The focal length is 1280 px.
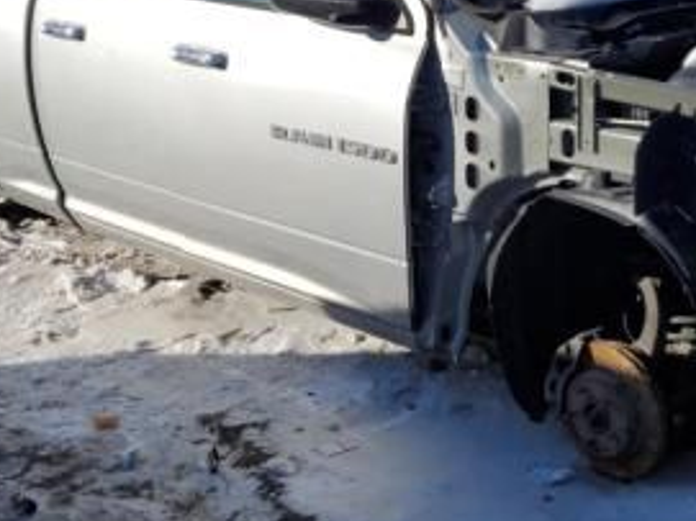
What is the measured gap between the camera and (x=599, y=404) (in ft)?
11.2

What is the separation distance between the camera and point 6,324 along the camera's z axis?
5.04 metres

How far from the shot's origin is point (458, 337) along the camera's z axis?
3643 millimetres

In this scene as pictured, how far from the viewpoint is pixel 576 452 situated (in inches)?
145

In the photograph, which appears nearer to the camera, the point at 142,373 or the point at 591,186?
the point at 591,186

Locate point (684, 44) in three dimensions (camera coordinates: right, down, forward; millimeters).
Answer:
(906, -580, 3360)

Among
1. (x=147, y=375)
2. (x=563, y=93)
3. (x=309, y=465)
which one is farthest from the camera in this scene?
(x=147, y=375)

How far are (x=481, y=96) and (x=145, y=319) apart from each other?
2.07m

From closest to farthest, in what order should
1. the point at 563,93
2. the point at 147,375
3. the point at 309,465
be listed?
1. the point at 563,93
2. the point at 309,465
3. the point at 147,375

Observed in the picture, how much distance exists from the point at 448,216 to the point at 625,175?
0.60m

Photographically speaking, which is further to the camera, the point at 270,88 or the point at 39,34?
the point at 39,34

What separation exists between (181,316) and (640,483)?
6.83 feet

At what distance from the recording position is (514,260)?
11.3 feet

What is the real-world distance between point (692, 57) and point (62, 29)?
2.43 metres

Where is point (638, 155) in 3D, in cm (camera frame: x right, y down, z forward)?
(69, -25, 297)

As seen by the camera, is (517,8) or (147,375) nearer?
(517,8)

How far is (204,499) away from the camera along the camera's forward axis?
3.67 meters

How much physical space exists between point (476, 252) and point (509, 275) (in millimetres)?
111

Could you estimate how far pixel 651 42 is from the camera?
331cm

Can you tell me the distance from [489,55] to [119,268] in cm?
262

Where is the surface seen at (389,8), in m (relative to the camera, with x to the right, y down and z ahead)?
(0.11, -0.70, 3.52)

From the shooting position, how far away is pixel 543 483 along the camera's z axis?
356 centimetres

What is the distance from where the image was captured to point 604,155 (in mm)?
3102
